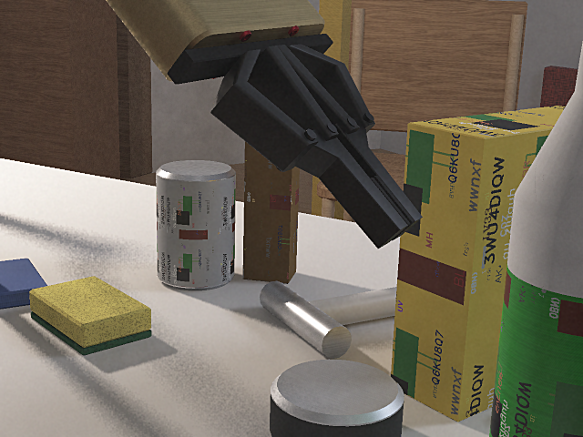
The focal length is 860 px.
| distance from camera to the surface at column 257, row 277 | 82.7 centimeters |
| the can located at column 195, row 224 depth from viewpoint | 77.5 centimeters |
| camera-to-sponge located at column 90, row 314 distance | 66.9 centimeters |
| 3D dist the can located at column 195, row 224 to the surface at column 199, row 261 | 3.6 centimeters |
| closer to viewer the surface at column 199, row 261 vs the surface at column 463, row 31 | the surface at column 199, row 261 |
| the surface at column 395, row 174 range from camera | 197.2 centimeters |
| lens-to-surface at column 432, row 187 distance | 56.0 centimeters |
